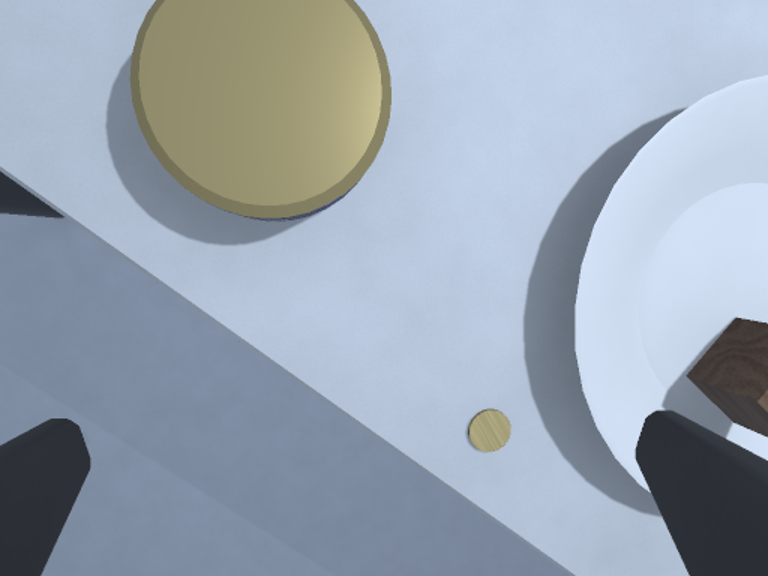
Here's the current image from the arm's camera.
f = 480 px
### How far from the camera would you say the plate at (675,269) is?
8.6 in

### To aim at the point at (549,191), where should the TCP go, across and up or down?
right by 3.2 in, up by 0.5 in

### Can you tell me how I should move the hand, sideways, vertically and forward or back, to get to the can?
left by 1.3 in, up by 2.0 in, forward by 3.9 in

### How far do the fingertips need to slide left or right to match up with the coin?
right by 2.1 in

